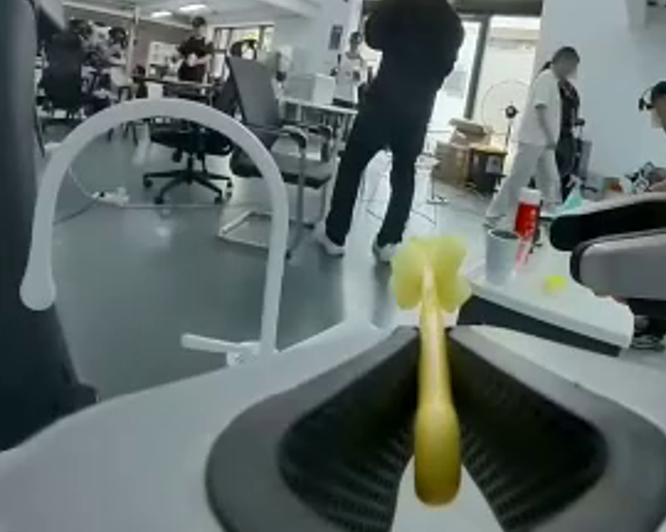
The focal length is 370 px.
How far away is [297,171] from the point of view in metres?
1.835

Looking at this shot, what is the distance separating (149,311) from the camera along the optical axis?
58.81 inches

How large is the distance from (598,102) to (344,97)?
2925 millimetres

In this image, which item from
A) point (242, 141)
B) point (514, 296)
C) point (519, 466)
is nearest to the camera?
point (519, 466)

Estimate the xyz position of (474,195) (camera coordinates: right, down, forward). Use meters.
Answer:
(1.542, -0.726, 3.842)

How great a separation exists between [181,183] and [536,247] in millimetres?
2548

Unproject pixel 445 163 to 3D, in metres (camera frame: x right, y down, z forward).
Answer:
(1.343, -1.208, 4.247)

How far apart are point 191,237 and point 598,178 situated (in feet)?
13.437

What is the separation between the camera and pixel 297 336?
1.497m

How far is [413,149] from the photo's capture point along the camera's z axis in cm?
179.8

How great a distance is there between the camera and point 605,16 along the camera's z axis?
109.58 inches

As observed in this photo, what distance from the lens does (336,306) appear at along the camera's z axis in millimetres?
1688

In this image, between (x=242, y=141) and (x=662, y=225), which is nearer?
(x=662, y=225)

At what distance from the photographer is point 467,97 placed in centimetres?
449.0

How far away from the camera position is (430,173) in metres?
4.428

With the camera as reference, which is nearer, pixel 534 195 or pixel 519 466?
pixel 519 466

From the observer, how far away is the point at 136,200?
241.3cm

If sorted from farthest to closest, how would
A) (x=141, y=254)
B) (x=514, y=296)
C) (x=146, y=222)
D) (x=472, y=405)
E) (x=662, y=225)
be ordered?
(x=146, y=222) > (x=141, y=254) > (x=514, y=296) > (x=662, y=225) > (x=472, y=405)

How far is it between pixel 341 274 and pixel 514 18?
4.257 metres

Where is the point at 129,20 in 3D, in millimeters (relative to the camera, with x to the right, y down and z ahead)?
(-3058, -3132, 4339)

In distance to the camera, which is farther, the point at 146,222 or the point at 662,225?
the point at 146,222

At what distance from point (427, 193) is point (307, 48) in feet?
12.955

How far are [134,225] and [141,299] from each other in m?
0.744
